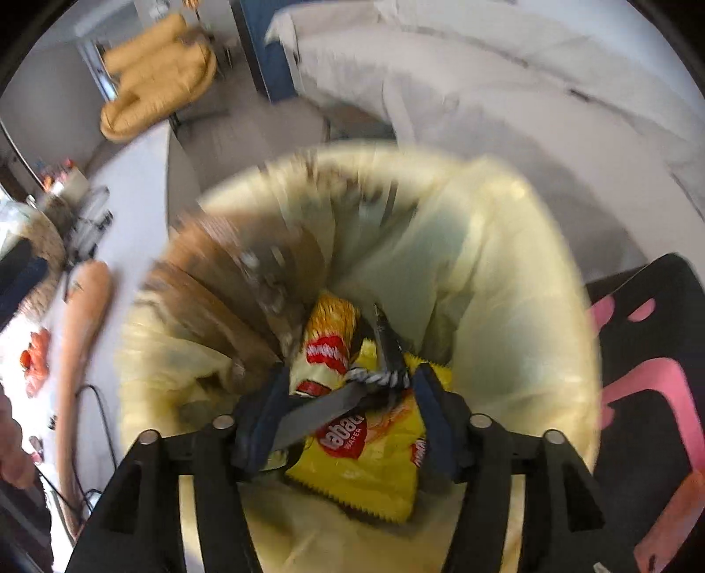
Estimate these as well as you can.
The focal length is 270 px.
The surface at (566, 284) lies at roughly 3.7 in from the camera.
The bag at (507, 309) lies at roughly 4.4 in from the camera.
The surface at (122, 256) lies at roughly 12.7 in from the camera.
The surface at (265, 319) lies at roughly 6.7 in from the camera.
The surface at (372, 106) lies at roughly 27.3 in from the camera.
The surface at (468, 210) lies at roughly 4.5 in from the camera.
